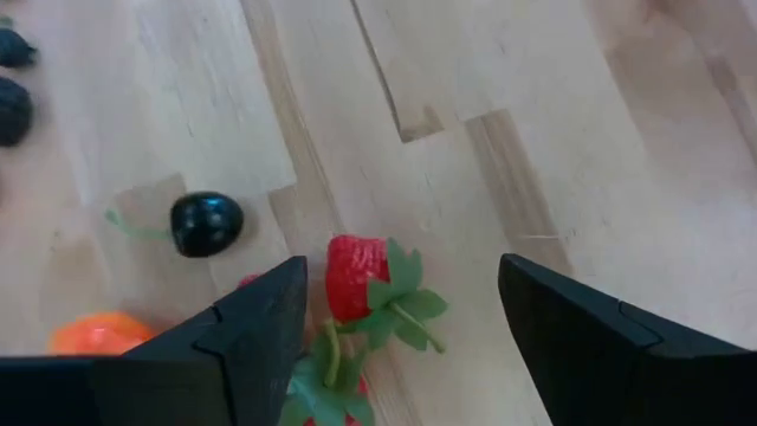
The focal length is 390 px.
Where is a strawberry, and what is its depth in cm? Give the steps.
Pixel: (358, 275)
Opposite edges: (357, 237), (357, 318)
Size in pixels = 318 − 237 = 81 px
Physical size ≈ 2.8 cm
Distance from the camera = focal length × physical size ÷ size in pixels = 390 × 2.8 ÷ 81 = 13.5 cm
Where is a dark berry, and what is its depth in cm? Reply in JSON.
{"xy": [207, 224], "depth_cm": 13.3}
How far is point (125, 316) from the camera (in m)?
0.14
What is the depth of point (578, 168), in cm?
15.1
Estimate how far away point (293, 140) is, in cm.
15.5
